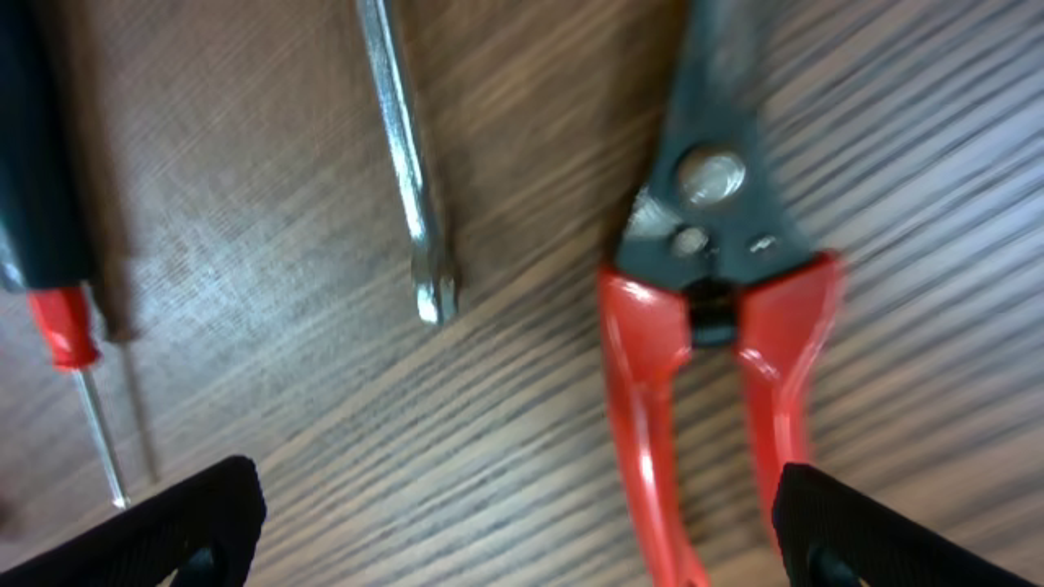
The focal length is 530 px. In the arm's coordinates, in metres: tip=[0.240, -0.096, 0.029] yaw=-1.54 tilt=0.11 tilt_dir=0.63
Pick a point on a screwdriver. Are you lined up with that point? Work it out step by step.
Screwdriver: at (49, 266)
Spot straight below the gripper: (528, 367)
Offset right in the picture ≈ -0.113 m
Offset up in the picture ≈ 0.027 m
Picture right, in the arm's axes = (cos(yaw), sin(yaw)) = (cos(-1.54), sin(-1.54)) = (0.031, -1.000)
Picture up, in the arm's axes = (-sin(yaw), cos(yaw)) = (1.000, 0.031)
Move = offset right · picture right + offset up · picture up = -0.113 · (0.031, -1.000) + 0.027 · (1.000, 0.031) = (0.023, 0.114) m
New position = tip + move = (0.240, -0.096) + (0.023, 0.114) = (0.263, 0.018) m
Length of the move = √(0.023² + 0.114²) = 0.116 m
Lined up (within 0.02 m)? 0.116 ≥ 0.02, so no
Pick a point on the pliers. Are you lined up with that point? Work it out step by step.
Pliers: at (720, 278)
Spot straight below the gripper: (528, 367)
Offset right in the picture ≈ 0.041 m
Offset up in the picture ≈ 0.030 m
Picture right, in the arm's axes = (cos(yaw), sin(yaw)) = (cos(-1.54), sin(-1.54)) = (0.031, -1.000)
Picture up, in the arm's axes = (-sin(yaw), cos(yaw)) = (1.000, 0.031)
Move = offset right · picture right + offset up · picture up = 0.041 · (0.031, -1.000) + 0.030 · (1.000, 0.031) = (0.031, -0.040) m
New position = tip + move = (0.240, -0.096) + (0.031, -0.040) = (0.271, -0.136) m
Length of the move = √(0.031² + (-0.040)²) = 0.051 m
Lined up (within 0.02 m)? 0.051 ≥ 0.02, so no
